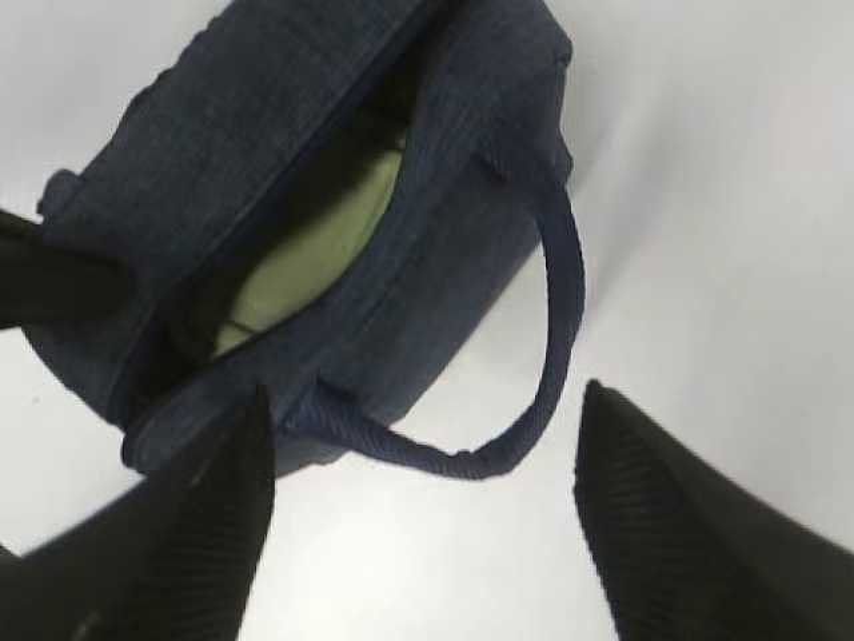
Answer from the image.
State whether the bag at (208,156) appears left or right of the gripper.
For the bag at (208,156), it's left.
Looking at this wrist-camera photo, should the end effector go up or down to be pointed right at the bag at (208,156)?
Shift up.
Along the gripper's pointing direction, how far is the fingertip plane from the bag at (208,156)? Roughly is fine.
136 millimeters in the pointing direction.
